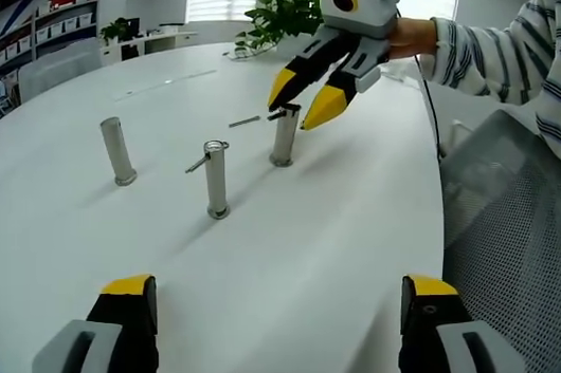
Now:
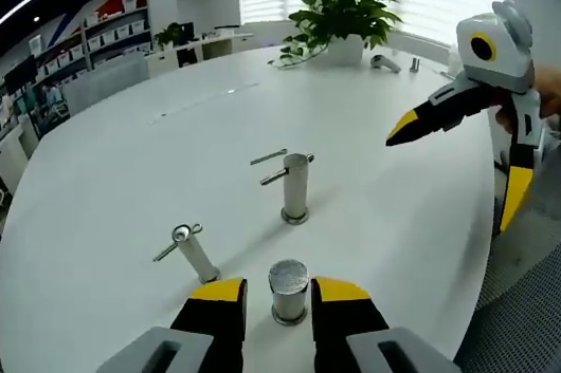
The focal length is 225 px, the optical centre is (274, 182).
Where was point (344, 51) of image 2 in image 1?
[294, 47]
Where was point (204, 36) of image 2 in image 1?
[148, 33]
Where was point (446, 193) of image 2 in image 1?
[396, 152]
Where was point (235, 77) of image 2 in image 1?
[192, 65]
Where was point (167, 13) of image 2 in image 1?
[115, 7]
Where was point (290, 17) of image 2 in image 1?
[245, 14]
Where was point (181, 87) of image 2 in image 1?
[139, 72]
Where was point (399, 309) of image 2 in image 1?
[384, 223]
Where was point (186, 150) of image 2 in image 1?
[162, 118]
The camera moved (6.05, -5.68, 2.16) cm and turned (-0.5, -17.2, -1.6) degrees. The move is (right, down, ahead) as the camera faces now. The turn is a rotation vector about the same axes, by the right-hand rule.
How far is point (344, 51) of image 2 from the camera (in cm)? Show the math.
Match in image 1: (294, 47)
Lens distortion: too large to triangulate
Estimated depth: about 68.0 cm
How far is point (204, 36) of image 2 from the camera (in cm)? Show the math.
Match in image 1: (148, 33)
Lens distortion: too large to triangulate
Estimated depth: about 302.8 cm
